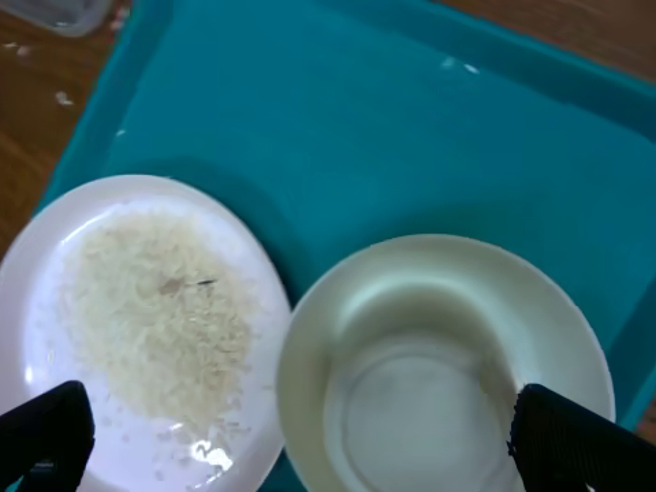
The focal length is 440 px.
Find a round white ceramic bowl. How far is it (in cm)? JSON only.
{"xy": [433, 325], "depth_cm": 17.1}
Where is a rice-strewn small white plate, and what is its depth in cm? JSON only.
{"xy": [138, 462], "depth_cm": 23.8}
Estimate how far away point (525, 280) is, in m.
0.15
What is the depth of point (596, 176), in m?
0.19
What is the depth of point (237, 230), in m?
0.22
